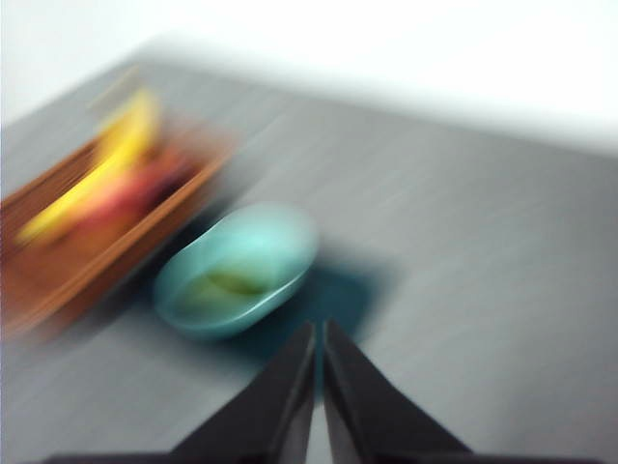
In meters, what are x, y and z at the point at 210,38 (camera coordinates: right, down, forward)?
(-0.215, -0.389, 0.884)

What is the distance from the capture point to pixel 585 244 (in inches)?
19.98

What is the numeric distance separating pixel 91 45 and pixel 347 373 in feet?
3.292

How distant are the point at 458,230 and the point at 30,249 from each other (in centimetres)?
52.5

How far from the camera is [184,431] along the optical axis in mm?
381

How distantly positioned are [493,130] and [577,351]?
37.4 cm

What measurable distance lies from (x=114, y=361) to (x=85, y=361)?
0.097 feet

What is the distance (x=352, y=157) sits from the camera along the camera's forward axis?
2.141 feet

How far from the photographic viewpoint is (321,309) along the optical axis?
45.8 centimetres

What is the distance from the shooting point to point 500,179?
23.51 inches

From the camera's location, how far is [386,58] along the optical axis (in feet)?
2.386

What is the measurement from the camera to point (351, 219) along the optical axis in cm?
55.8

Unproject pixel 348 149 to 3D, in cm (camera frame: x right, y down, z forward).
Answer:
(4.8, -12.5, 66.7)

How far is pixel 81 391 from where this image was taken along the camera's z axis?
41.2 cm

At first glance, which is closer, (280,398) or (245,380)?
(280,398)

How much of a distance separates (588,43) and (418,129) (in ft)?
0.798

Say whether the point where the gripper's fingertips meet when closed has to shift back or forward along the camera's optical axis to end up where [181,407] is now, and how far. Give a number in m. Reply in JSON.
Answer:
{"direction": "forward", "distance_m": 0.273}

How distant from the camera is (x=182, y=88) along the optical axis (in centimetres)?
81.5

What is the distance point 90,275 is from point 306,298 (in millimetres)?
218

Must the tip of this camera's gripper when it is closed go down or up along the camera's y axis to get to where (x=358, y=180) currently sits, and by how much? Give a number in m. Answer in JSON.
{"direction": "up", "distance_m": 0.101}

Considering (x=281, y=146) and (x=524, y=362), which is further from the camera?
(x=281, y=146)

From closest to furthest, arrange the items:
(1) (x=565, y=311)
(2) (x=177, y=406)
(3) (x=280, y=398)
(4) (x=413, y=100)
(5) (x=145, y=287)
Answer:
(3) (x=280, y=398) < (2) (x=177, y=406) < (1) (x=565, y=311) < (5) (x=145, y=287) < (4) (x=413, y=100)

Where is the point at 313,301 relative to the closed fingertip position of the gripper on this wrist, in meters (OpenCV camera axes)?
(-0.005, 0.046, 0.344)

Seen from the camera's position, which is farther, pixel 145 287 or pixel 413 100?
pixel 413 100

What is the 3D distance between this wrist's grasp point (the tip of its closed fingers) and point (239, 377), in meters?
0.319

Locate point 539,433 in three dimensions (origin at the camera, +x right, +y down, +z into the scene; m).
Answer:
(0.185, 0.168, 0.363)

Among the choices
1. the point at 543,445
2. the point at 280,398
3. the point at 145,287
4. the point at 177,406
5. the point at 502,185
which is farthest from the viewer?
the point at 502,185
